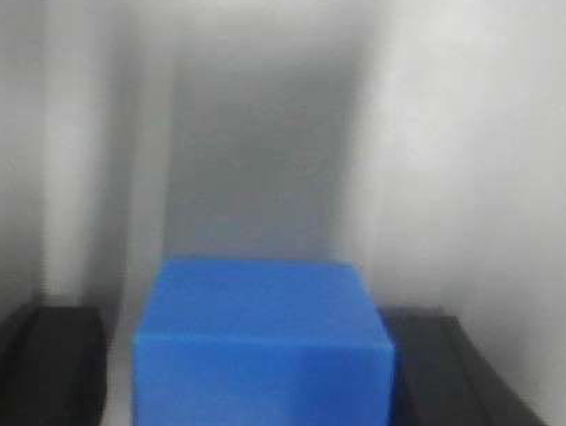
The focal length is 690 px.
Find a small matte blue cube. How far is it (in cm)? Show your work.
Location: (265, 356)
Edges: (134, 405), (386, 416)
Span in the image = sqrt((386 - 134)^2 + (416 - 405)^2) = 252 px
Actual span: about 3.4 cm
Depth = focal length * actual span / span in the image = 690 * 3.4 / 252 = 9.3 cm
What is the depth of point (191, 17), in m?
0.113
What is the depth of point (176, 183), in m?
0.120
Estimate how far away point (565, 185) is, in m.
0.121
